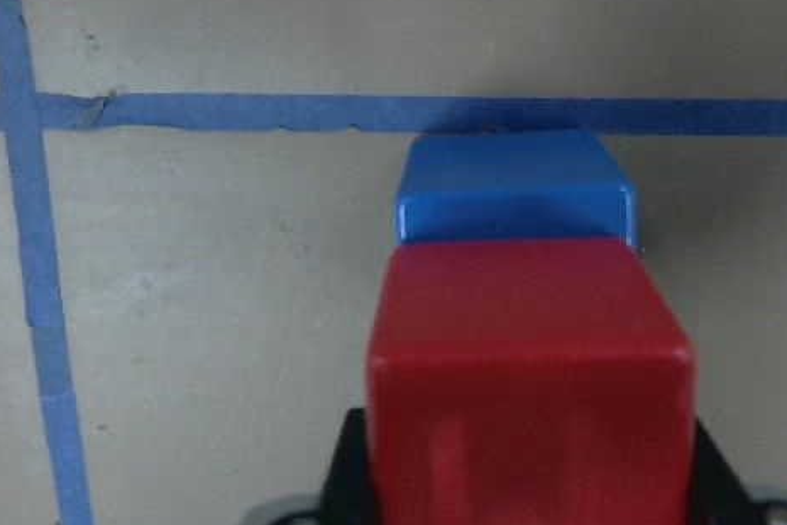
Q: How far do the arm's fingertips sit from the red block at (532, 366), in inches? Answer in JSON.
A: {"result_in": 1.8}
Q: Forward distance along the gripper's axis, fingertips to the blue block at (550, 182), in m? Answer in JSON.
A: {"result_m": 0.010}
